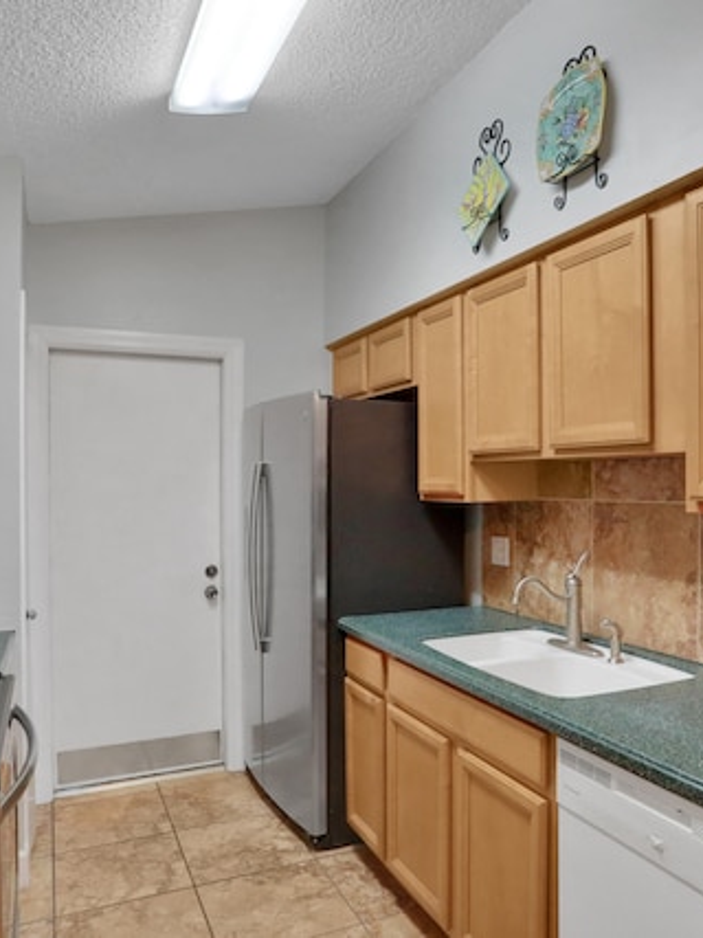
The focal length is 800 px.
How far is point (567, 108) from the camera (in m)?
2.094
